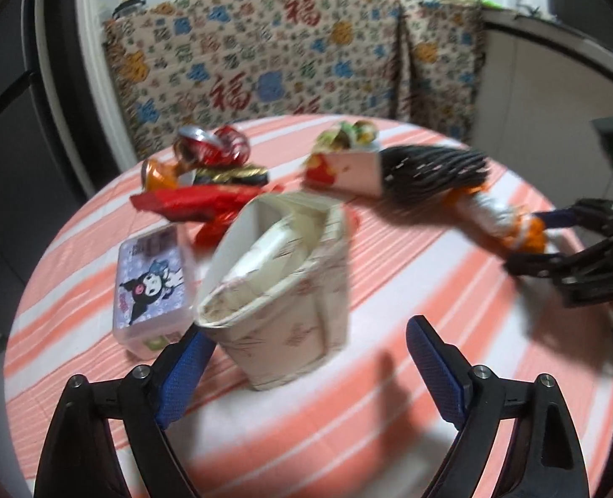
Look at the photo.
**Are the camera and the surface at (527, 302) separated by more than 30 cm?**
no

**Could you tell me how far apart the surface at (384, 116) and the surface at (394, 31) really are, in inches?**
Estimated: 15 in.

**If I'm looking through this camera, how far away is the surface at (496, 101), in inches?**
23 in from the camera.

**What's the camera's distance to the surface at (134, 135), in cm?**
That's 56 cm.

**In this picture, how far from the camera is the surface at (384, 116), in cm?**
It's 95 cm away.

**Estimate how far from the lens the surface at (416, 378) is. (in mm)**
It's roughly 130 mm from the lens.

